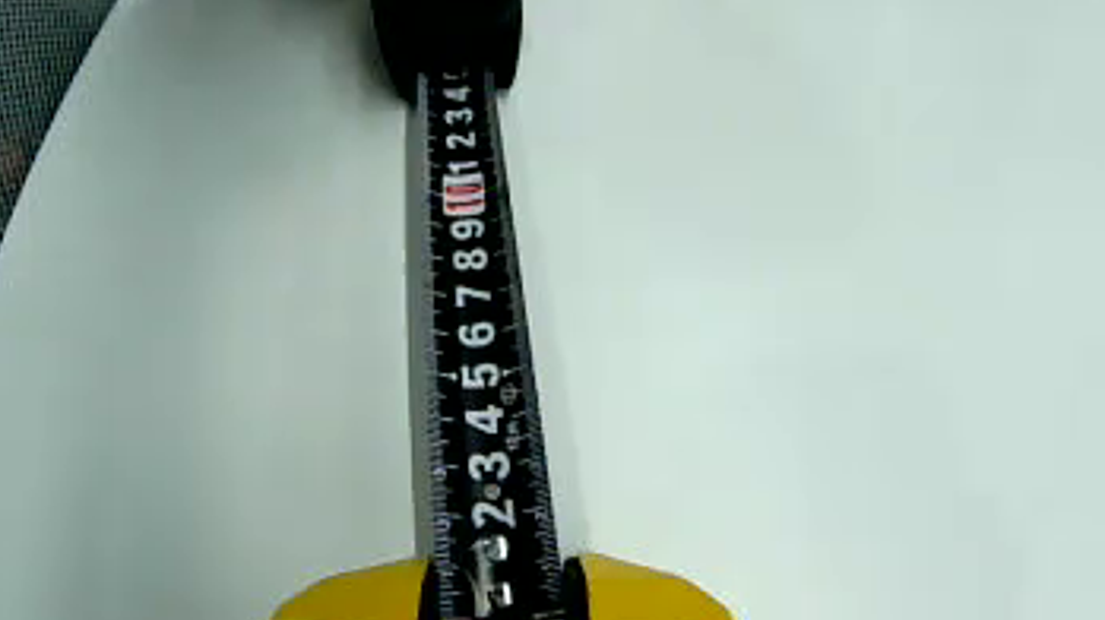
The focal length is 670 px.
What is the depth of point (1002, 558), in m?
0.111
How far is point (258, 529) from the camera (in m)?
0.128
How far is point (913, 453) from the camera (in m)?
0.129
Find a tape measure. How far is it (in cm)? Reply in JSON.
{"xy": [486, 441], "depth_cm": 13.1}
